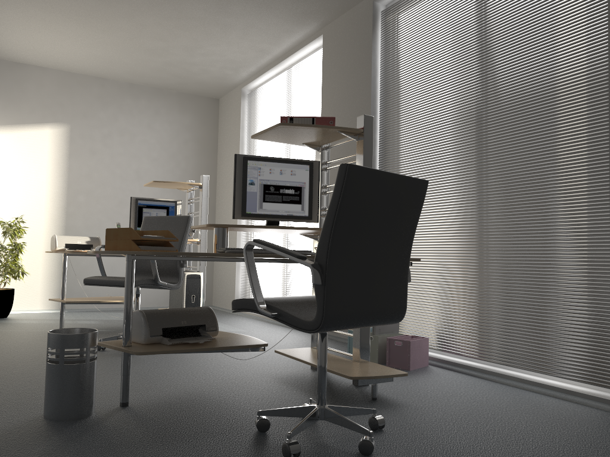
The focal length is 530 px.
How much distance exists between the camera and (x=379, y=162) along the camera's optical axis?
4.43m

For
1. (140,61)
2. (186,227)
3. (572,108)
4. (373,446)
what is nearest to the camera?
(373,446)

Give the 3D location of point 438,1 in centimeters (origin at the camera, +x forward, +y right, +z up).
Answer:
(392, 99, 169)

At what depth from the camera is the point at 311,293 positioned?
5501 millimetres

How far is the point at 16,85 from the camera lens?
20.7 feet

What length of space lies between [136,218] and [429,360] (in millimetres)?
3267

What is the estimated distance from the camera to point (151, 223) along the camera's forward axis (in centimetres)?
443

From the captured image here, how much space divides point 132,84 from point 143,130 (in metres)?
0.62

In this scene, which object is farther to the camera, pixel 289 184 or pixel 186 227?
pixel 186 227

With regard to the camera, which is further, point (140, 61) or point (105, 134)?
point (105, 134)

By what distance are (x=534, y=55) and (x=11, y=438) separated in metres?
3.32

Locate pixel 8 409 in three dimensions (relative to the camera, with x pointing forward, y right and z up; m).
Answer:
(2.39, -1.35, -0.82)

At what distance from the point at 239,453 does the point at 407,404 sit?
1029mm

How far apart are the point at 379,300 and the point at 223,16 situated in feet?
12.8

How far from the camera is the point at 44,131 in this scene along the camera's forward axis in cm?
645

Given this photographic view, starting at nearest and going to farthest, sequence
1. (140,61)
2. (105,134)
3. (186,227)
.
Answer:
(186,227) < (140,61) < (105,134)

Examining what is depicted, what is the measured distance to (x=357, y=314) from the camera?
1949 mm

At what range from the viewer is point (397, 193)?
2.00 metres

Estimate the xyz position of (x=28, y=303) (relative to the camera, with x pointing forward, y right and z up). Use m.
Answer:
(6.29, -3.30, -0.89)

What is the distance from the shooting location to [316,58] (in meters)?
5.44

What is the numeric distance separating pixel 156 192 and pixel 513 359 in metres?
5.25

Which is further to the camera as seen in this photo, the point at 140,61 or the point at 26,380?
the point at 140,61

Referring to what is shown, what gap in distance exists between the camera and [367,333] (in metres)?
3.03
